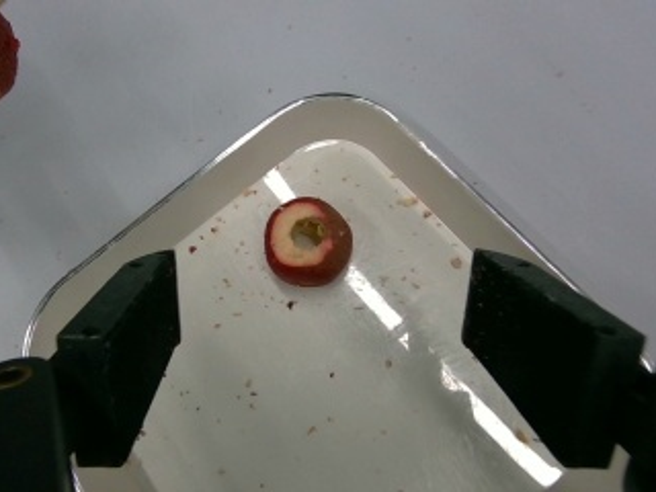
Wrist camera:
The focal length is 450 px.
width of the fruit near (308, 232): 2.7cm
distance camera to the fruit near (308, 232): 14.2cm
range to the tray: 14.3cm
